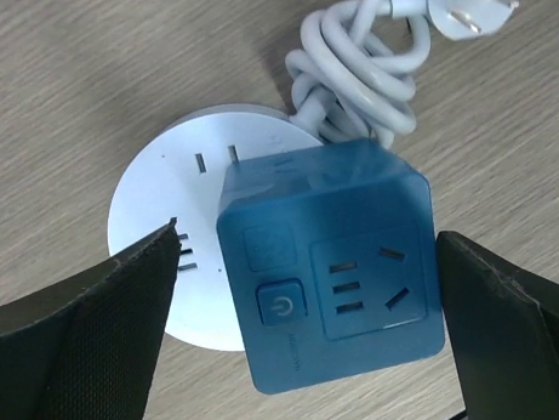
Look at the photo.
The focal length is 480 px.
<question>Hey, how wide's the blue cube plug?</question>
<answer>approx. 5.7 cm</answer>
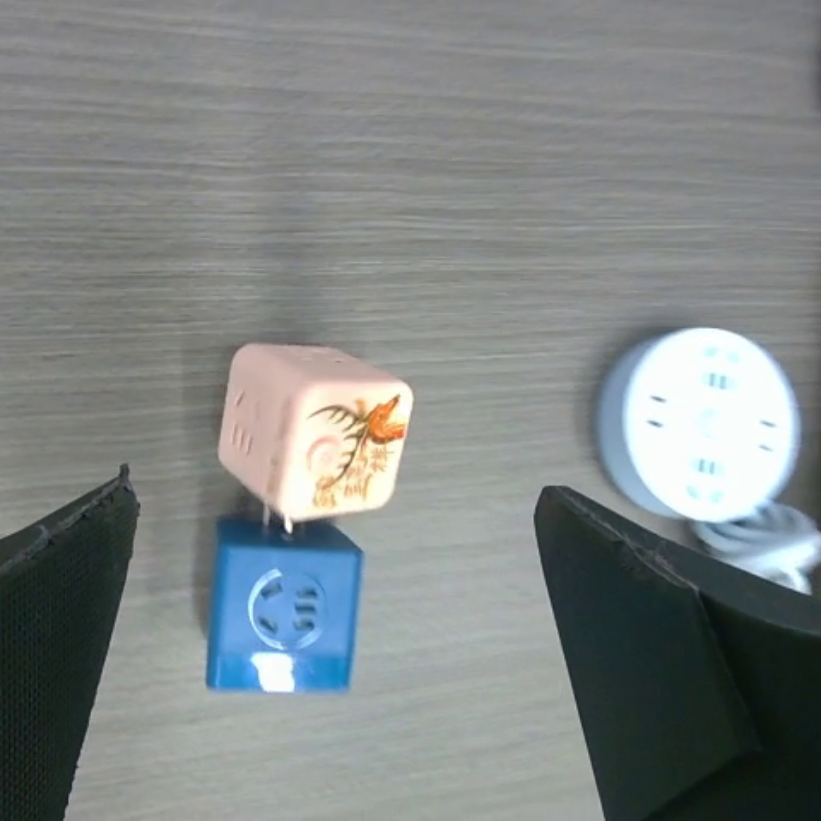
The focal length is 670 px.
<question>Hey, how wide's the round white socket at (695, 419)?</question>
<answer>approx. 10.7 cm</answer>
